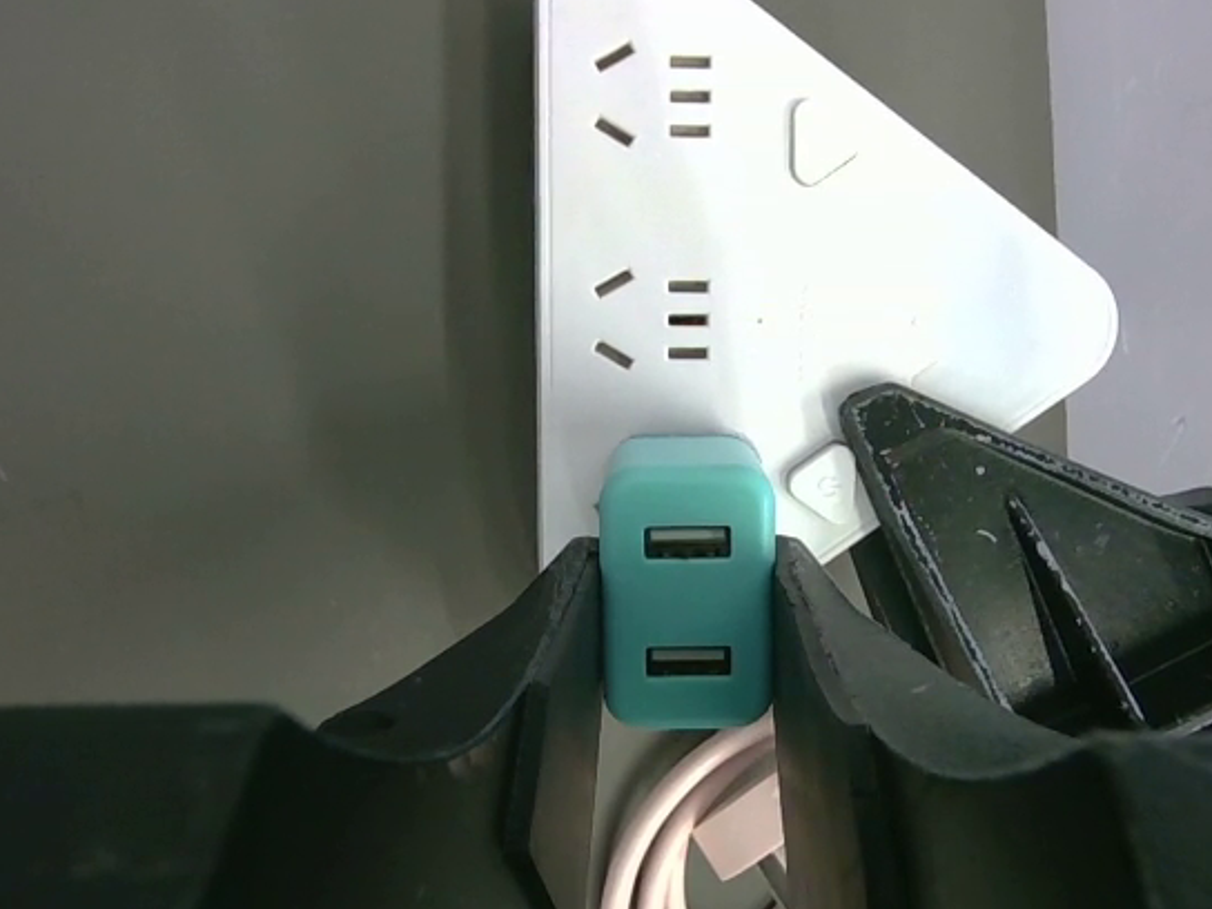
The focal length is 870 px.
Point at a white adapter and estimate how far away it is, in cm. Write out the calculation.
Pixel: (763, 250)
Edge pixels: (540, 237), (1048, 234)
Apparent span = sqrt((1048 - 540)**2 + (237 - 234)**2) = 508 px
Actual span ~ 9.5 cm
Distance from the camera = focal length * actual span / apparent span = 870 * 9.5 / 508 = 16.3 cm
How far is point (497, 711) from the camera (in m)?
0.081
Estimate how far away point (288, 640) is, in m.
0.163
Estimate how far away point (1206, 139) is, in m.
0.358
